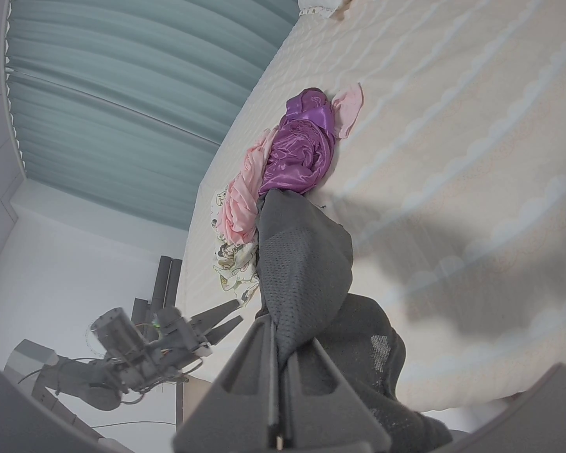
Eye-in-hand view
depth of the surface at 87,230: 1942 mm
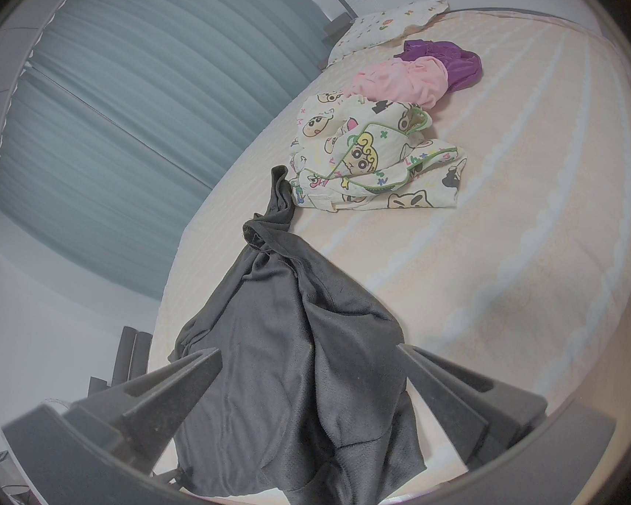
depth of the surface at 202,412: 225 mm
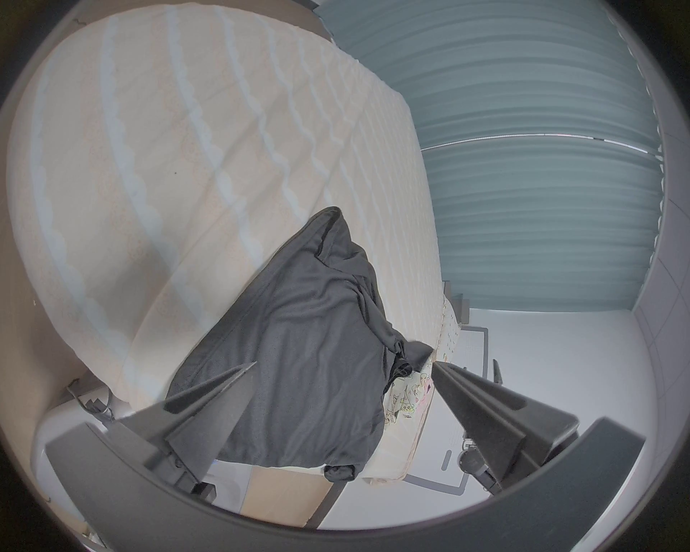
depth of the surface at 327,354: 269 mm
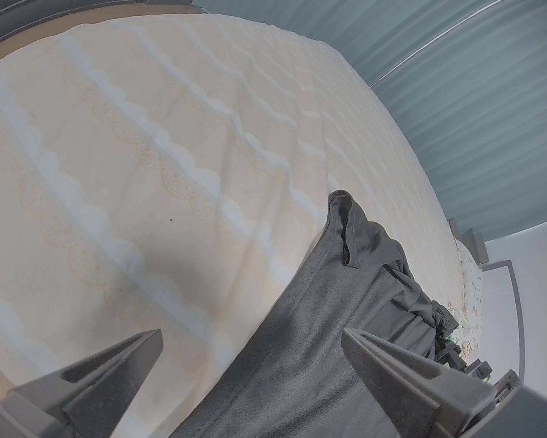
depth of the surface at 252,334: 119 mm
